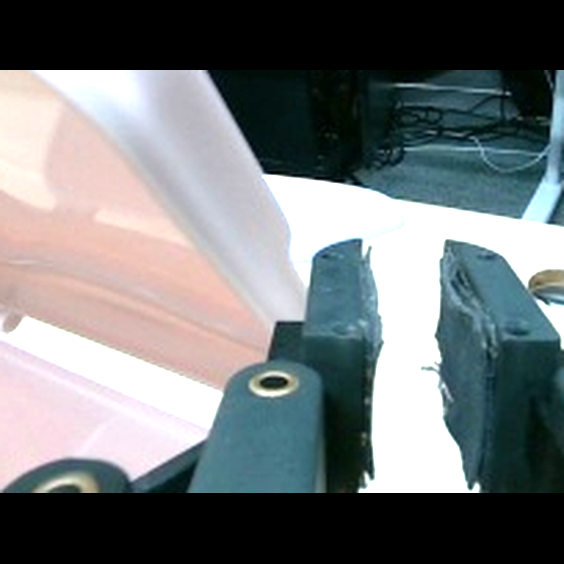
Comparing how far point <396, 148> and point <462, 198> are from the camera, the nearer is point <462, 198>.
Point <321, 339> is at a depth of 7.8 cm.
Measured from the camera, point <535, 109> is 196.5 cm away.
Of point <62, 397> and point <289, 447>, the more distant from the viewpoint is point <62, 397>.
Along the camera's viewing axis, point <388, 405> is 36.2 cm out.
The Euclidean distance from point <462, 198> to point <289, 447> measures 177.9 cm.
